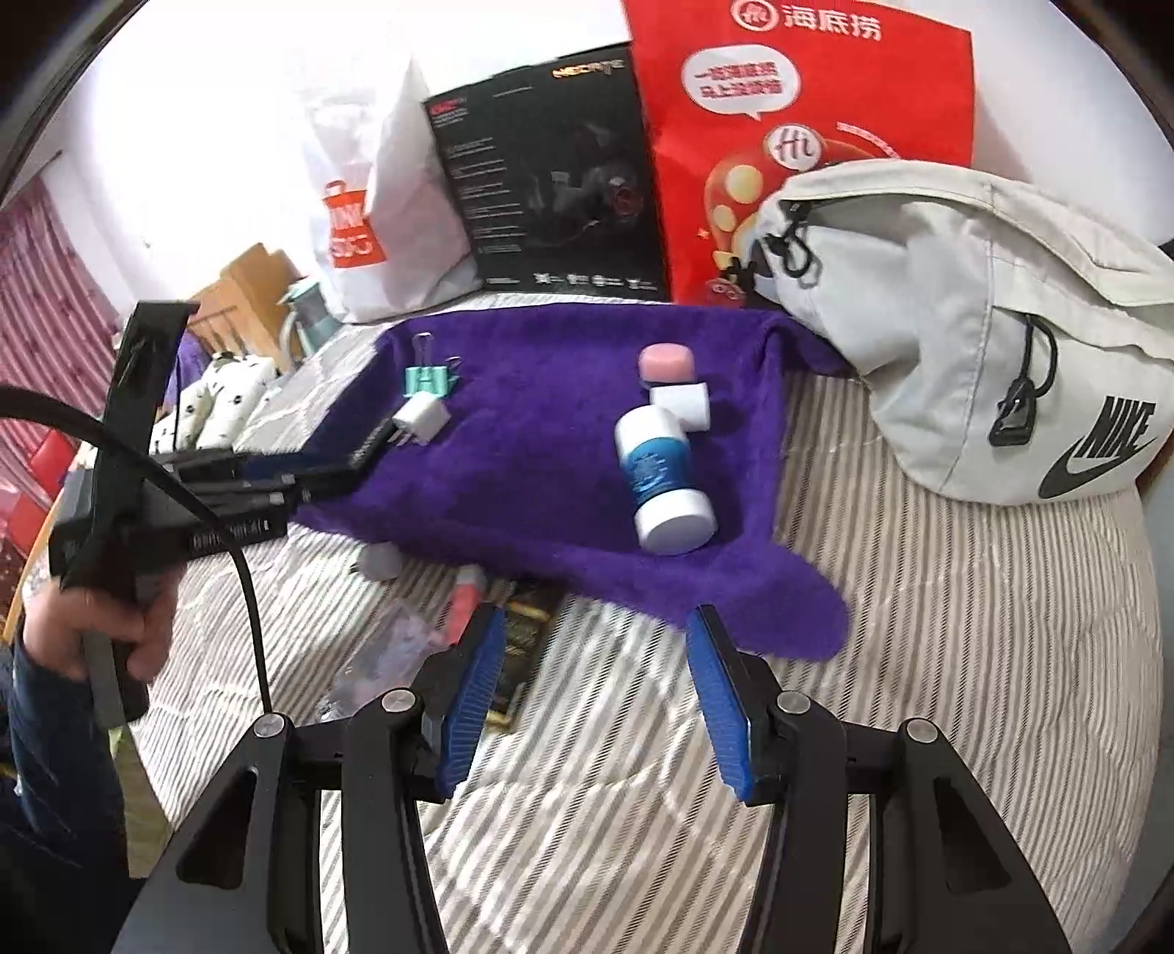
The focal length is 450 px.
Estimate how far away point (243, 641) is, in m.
0.246
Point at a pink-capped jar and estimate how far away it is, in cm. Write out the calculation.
Location: (666, 365)
Endpoints: (638, 364), (694, 362)
Span in the image = sqrt((694 - 638)^2 + (364 - 362)^2) = 56 px
True span: about 3.5 cm
Distance = focal length * true span / span in the image = 450 * 3.5 / 56 = 28.1 cm
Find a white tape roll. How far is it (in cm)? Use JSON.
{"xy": [684, 406], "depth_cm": 25.2}
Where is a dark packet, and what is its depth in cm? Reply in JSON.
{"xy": [525, 639], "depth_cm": 20.8}
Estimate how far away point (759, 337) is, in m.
0.270
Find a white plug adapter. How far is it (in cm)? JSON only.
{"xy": [420, 420], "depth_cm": 30.0}
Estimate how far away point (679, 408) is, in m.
0.253
